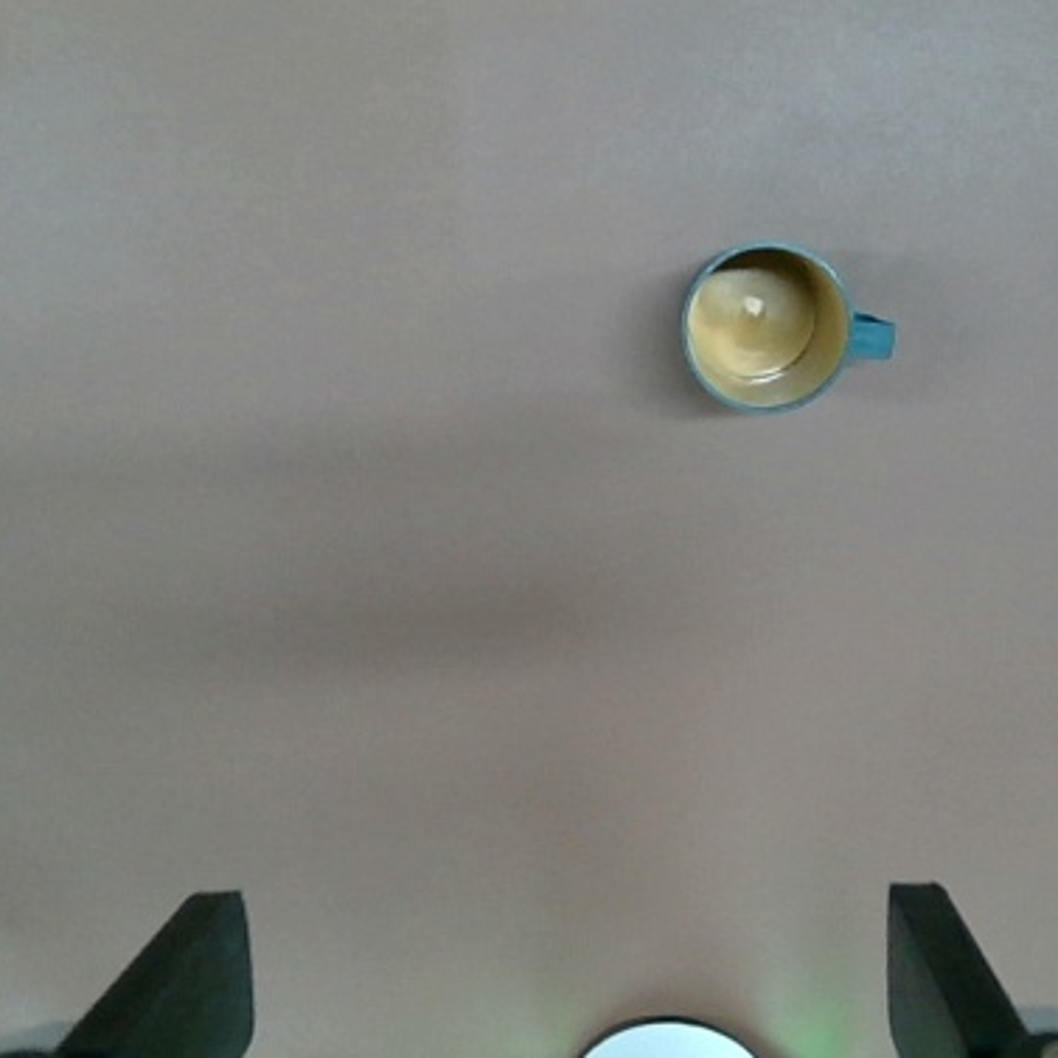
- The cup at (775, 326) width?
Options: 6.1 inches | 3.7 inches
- 3.7 inches
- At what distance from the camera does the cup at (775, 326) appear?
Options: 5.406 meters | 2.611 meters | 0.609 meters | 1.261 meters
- 0.609 meters
